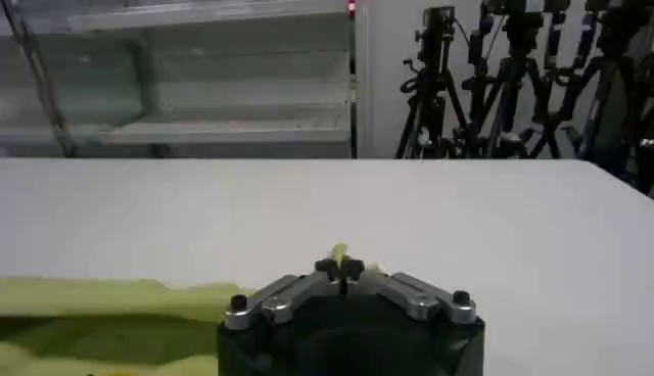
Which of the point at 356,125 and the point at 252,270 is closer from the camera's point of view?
the point at 252,270

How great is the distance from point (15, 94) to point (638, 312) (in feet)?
7.293

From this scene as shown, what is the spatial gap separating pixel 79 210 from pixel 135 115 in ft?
3.650

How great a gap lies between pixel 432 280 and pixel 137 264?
0.301 metres

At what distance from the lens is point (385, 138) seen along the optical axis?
1.514m

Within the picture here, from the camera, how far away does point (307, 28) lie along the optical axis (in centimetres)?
128.2

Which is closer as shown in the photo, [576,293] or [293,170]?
[576,293]

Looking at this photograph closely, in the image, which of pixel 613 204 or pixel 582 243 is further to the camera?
pixel 613 204

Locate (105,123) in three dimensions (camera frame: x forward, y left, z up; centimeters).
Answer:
(136.7, 91.9, 29.1)

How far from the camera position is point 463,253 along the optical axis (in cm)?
34.4

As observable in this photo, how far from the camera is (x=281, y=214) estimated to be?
1.446 ft

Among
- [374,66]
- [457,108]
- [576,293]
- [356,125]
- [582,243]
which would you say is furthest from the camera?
[374,66]

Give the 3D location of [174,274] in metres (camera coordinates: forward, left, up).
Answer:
(0.335, 0.156, -0.079)

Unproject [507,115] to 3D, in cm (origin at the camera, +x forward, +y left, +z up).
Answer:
(112.1, -58.8, 26.2)

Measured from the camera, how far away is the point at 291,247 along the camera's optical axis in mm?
369

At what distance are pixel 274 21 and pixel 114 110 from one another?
78.3 cm

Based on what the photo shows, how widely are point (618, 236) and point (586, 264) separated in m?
0.077

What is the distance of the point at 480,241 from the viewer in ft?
1.186

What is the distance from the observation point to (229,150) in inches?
58.79

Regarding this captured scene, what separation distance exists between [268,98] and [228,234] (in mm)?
1113

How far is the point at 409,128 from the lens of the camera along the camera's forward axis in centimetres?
128.9

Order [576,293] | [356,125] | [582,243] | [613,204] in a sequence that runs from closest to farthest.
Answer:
[576,293] → [582,243] → [613,204] → [356,125]

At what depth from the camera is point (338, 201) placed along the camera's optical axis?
467 millimetres
